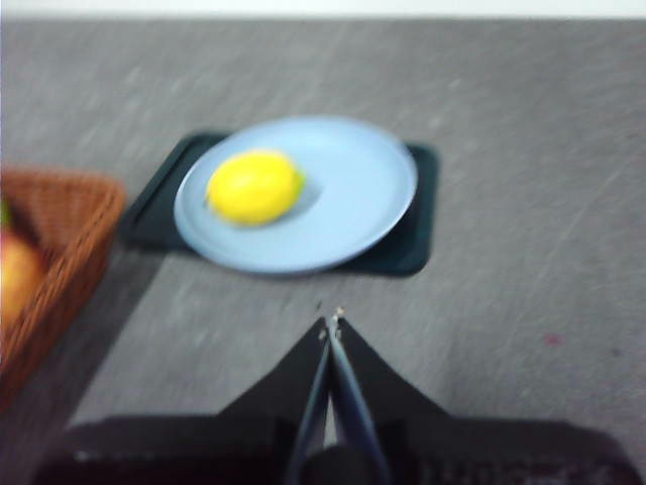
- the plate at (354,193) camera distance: 40 centimetres.
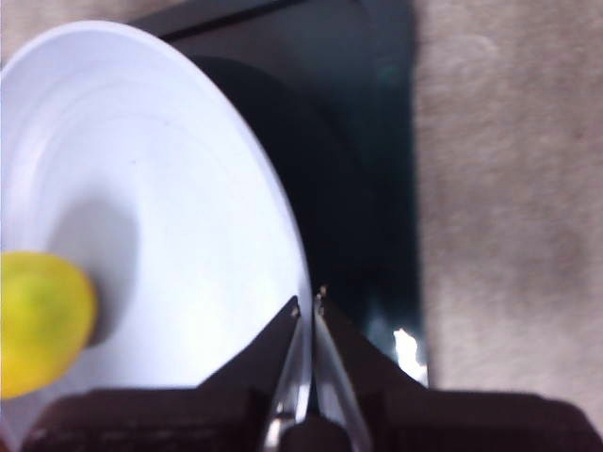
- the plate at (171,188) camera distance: 17 centimetres.
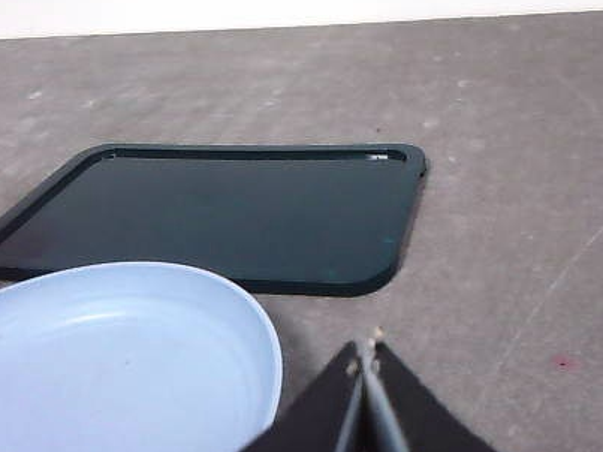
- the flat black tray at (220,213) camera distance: 43 centimetres.
